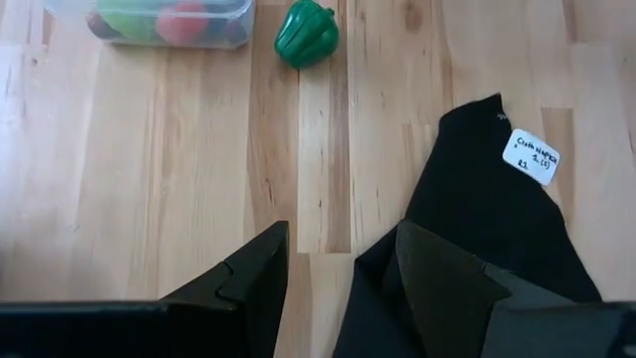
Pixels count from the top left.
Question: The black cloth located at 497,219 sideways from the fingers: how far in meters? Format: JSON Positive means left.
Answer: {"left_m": -0.134}

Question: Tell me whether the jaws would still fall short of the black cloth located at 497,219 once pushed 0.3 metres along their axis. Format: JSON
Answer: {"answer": false}

